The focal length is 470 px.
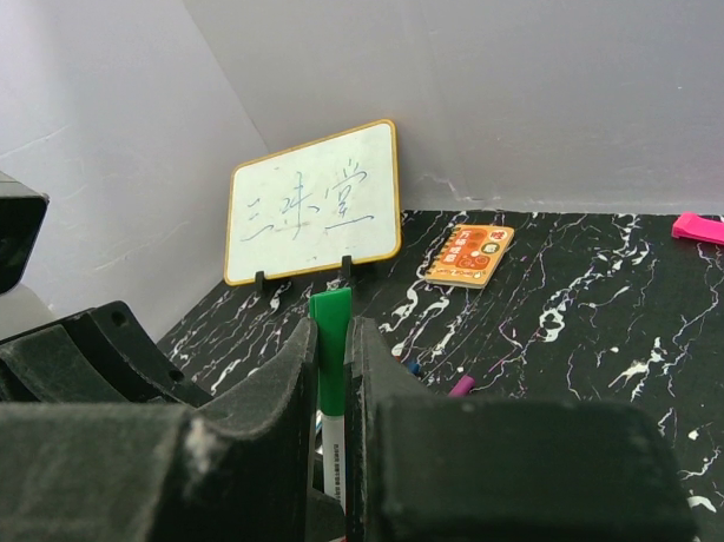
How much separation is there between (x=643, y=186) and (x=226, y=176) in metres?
0.644

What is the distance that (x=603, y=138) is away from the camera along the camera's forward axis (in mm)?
507

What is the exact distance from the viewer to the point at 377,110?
2.208 feet

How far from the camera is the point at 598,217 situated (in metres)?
0.534

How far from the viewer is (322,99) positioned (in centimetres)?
72.2

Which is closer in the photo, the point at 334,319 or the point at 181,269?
the point at 334,319

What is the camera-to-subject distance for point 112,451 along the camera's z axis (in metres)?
0.031

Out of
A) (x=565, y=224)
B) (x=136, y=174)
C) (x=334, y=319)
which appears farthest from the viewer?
(x=136, y=174)

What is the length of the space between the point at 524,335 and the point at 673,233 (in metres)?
0.186

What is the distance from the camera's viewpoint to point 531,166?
1.908ft

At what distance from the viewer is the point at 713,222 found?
44.3 centimetres

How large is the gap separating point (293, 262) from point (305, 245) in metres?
0.030

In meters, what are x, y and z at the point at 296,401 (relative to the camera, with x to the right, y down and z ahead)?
(-0.011, 0.023, 0.081)

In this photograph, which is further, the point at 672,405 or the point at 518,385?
the point at 518,385

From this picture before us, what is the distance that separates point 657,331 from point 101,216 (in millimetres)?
719

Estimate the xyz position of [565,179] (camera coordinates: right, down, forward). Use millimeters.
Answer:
(248, -111, 563)

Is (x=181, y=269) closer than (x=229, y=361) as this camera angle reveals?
No

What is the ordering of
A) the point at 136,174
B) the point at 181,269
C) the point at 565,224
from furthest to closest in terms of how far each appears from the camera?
1. the point at 181,269
2. the point at 136,174
3. the point at 565,224

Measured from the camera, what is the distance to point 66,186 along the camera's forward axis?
652mm

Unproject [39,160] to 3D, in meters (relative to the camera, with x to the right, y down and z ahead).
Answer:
(-0.439, -0.150, 0.627)

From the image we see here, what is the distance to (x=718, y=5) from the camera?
1.257 ft

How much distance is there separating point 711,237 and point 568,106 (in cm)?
19.6
